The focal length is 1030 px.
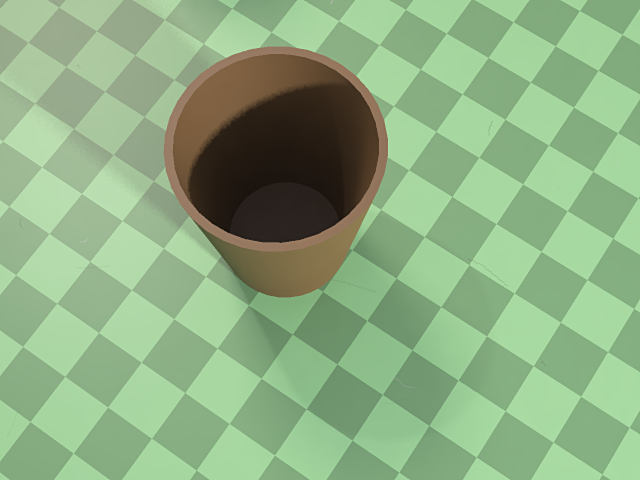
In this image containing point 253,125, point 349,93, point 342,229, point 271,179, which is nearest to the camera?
point 342,229

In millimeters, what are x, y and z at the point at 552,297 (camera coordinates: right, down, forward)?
(95, 23, 422)

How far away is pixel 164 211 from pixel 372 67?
0.111m

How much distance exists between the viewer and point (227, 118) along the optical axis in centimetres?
37.8

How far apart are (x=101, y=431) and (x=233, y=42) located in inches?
7.03

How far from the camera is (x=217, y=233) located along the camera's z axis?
1.093 ft

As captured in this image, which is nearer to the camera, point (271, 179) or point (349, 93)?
point (349, 93)

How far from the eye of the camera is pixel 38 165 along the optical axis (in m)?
0.442

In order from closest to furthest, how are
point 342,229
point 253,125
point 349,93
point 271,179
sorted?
1. point 342,229
2. point 349,93
3. point 253,125
4. point 271,179

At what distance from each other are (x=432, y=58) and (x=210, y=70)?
0.455 feet

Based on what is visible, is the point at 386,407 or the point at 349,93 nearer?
the point at 349,93

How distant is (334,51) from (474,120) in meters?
0.069

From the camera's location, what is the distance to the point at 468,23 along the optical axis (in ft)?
1.521

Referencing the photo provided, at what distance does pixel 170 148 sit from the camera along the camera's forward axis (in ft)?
1.126

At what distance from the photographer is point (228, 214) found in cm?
42.3

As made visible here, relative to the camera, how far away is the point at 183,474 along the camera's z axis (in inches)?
15.73

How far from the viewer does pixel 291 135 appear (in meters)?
0.401

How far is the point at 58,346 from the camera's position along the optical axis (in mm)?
416

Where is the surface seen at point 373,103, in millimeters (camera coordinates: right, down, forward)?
(18, -46, 348)

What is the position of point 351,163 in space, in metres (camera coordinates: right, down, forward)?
(0.012, -0.029, 0.388)

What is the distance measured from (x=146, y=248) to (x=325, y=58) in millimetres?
125

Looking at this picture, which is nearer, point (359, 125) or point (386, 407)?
point (359, 125)

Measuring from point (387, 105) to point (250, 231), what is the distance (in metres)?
0.083
